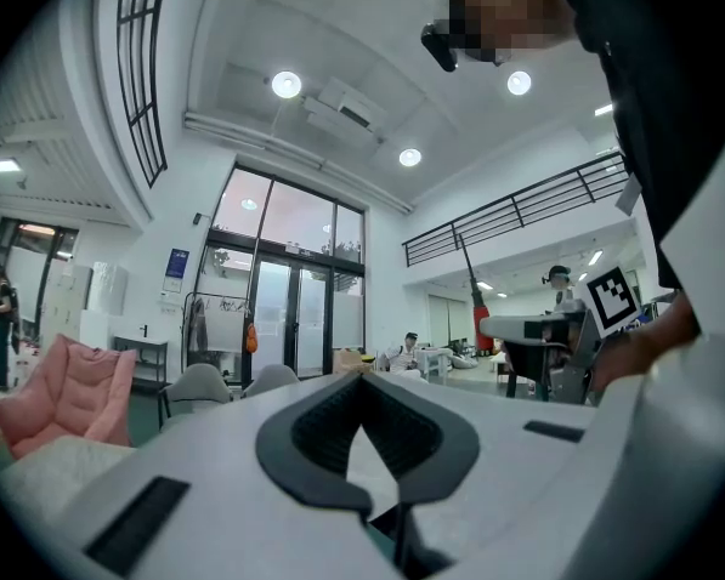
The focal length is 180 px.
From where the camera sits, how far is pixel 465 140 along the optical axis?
3456mm

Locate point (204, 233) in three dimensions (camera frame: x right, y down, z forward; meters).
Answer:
(-2.646, -0.932, 2.435)

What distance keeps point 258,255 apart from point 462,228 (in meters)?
4.561

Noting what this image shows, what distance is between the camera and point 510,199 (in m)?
3.052

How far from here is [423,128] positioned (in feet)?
11.248

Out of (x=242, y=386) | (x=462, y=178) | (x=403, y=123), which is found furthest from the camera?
(x=462, y=178)

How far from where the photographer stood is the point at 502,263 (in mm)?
3444

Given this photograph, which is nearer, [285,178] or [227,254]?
[227,254]

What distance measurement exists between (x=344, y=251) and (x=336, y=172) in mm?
1989

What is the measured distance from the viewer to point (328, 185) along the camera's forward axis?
4.074 meters

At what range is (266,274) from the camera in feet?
10.587

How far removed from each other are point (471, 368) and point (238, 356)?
5.829 metres

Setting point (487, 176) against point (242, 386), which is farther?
point (487, 176)

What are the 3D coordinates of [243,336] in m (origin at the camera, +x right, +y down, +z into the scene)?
(-1.997, 0.800, 2.736)

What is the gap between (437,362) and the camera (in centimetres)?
388.9

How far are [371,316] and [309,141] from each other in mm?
4589

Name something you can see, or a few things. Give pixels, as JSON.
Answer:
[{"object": "screwdriver", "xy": [482, 310]}]

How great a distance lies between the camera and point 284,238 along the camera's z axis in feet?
11.682
